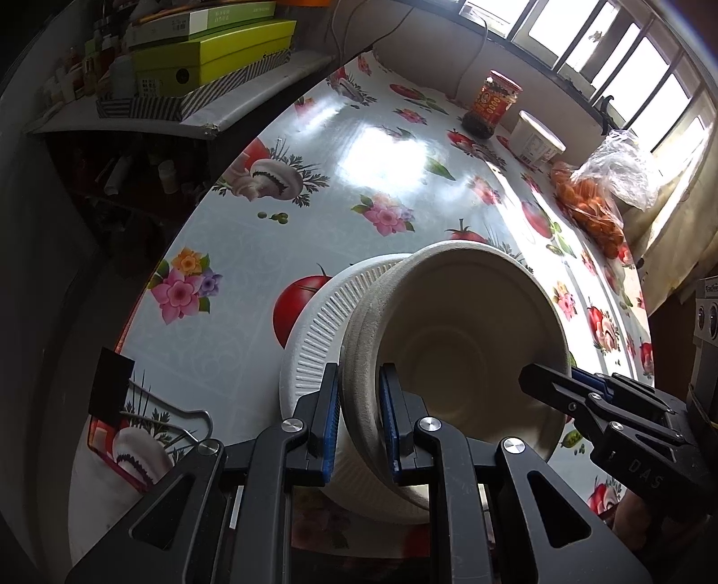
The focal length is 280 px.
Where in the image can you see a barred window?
(628, 59)

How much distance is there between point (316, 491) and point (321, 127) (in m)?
0.353

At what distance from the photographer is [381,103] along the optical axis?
0.363 meters

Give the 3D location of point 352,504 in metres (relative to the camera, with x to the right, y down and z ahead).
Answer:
(-0.002, 0.106, 0.116)

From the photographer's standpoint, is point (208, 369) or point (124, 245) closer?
point (208, 369)

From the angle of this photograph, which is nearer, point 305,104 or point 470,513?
point 470,513

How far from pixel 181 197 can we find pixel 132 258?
40.9cm

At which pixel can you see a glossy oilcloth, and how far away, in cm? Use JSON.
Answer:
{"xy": [323, 211], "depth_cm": 22.5}

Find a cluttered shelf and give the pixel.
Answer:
[148, 121]

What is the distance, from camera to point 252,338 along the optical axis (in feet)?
0.545

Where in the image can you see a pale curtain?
[673, 234]

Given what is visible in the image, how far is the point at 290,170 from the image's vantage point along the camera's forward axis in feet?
0.778

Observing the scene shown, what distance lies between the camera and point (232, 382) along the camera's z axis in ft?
0.495

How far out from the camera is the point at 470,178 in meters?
0.319

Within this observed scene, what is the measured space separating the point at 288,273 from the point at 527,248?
28.0 cm

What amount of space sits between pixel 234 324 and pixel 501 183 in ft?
1.291

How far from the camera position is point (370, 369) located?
9.6cm

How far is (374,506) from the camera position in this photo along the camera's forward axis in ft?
0.382

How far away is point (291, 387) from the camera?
0.444 feet

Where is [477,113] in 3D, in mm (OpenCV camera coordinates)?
(216, -337, 375)

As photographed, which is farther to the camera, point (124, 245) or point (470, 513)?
point (124, 245)
